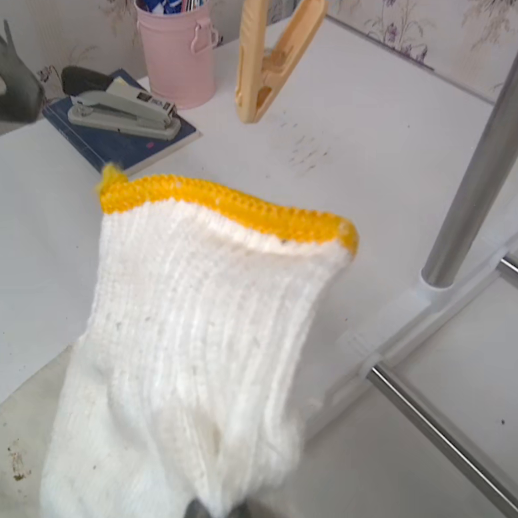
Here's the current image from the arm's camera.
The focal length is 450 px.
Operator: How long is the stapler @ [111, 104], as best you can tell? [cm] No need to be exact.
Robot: 14 cm
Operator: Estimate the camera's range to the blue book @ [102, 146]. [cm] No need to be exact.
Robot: 55 cm
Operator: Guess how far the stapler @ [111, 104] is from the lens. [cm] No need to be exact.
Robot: 54 cm
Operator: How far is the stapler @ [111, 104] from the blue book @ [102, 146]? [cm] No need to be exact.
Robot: 5 cm
